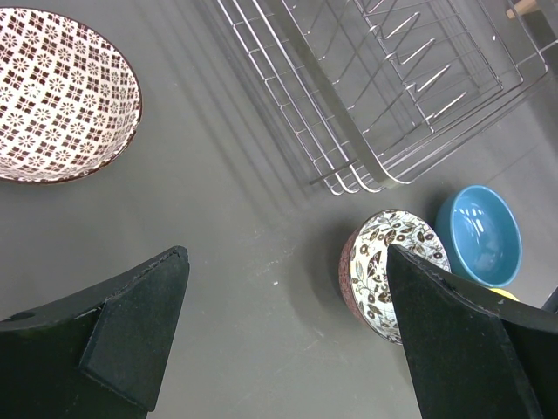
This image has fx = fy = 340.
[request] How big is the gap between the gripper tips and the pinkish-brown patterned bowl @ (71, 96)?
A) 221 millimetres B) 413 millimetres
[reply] A
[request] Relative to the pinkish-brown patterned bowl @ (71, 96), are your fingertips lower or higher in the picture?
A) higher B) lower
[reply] B
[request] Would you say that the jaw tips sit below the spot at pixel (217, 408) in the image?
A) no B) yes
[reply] A
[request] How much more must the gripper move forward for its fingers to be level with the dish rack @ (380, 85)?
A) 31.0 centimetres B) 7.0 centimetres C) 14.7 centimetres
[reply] A
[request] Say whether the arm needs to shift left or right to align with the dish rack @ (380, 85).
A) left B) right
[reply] B
